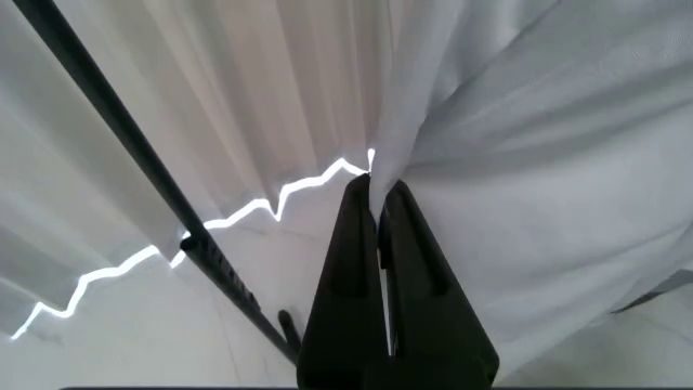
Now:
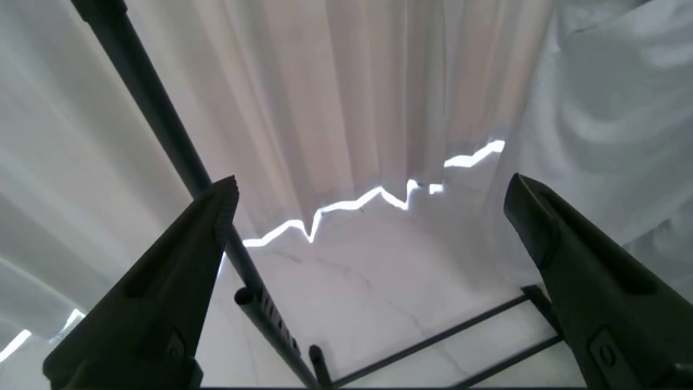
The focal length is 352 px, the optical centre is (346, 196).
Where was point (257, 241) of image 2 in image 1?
[222, 221]
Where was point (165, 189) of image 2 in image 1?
[122, 173]
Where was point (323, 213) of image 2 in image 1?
[290, 193]
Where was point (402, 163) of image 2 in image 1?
[360, 133]
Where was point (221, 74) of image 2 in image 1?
[168, 52]
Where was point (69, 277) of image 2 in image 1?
[30, 271]
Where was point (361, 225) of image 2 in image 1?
[325, 199]
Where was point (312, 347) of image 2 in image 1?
[281, 312]
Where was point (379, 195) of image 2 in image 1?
[342, 168]
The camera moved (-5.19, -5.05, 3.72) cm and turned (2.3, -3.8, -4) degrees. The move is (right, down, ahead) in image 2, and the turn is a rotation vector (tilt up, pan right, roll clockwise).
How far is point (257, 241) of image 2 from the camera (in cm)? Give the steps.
Same point in image 1: (222, 221)
Lens distortion: small
Corrected for the turn = (222, 221) rotated by (-2.3, 3.8, 4) degrees = (245, 227)
Shift in y = 227 − 241 = -14 px
Pixels from centre = 227 − 196 = 31 px
Depth = (focal length × move down − pixels from centre × move ahead) / shift = (352 × (-5.05) − 31 × 3.72) / (-14) = (-1777.6 − 115.32) / (-14) = -1892.92 / (-14) = 135.2 cm
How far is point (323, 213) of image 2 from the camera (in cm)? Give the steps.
Same point in image 1: (290, 193)
Lens distortion: small
Corrected for the turn = (290, 193) rotated by (-2.3, 3.8, 4) degrees = (314, 204)
Shift in x = 314 − 323 = -9 px, too small to triangulate
Estimated depth ≈ 143.7 cm
